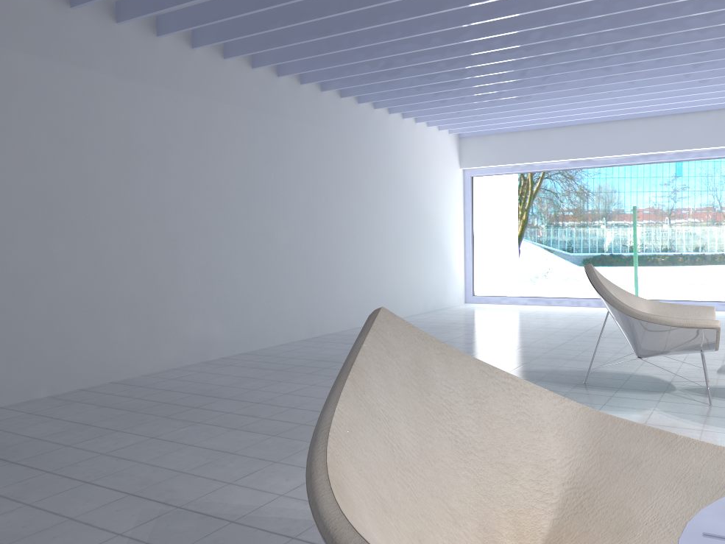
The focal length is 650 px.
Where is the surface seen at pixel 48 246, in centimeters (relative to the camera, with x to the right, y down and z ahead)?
(-195, -16, 407)

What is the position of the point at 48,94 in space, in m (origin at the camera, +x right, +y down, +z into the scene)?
(-1.95, -1.10, 4.07)

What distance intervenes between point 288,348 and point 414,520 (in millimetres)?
4629

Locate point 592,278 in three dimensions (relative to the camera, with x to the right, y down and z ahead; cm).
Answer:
(140, 4, 397)

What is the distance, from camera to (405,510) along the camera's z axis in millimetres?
1218

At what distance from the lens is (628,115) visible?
834cm

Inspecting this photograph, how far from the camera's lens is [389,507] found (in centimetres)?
119

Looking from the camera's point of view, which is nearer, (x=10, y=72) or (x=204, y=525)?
(x=204, y=525)

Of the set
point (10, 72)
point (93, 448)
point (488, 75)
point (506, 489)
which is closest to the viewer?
point (506, 489)

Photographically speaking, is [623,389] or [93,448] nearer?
[93,448]

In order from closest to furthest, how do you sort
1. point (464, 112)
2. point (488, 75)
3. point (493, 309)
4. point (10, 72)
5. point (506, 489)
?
point (506, 489) < point (10, 72) < point (488, 75) < point (464, 112) < point (493, 309)

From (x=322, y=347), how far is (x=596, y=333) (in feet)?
8.87

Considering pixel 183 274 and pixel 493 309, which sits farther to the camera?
pixel 493 309

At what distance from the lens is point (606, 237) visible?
10.3 meters

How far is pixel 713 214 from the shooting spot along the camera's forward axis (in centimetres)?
948

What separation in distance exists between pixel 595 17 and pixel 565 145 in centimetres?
440

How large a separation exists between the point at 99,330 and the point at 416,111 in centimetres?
492

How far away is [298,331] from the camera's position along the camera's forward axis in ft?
20.6

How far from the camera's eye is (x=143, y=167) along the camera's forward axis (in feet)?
15.4

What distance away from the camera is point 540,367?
15.3 ft

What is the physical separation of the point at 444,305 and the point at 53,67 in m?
6.20

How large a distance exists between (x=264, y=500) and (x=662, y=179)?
9.20m

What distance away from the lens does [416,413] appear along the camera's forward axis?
4.55 ft
